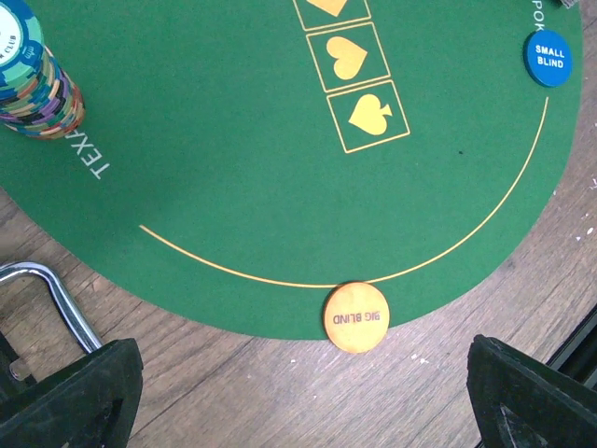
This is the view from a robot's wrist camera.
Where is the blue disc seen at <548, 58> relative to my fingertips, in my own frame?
Right by 8.2 inches, up by 2.9 inches, forward by 10.6 inches
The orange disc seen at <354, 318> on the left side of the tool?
No
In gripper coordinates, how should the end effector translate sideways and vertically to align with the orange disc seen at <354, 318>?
Right by 1.4 inches, down by 3.6 inches
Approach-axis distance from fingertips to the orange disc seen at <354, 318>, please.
Around 5.2 inches
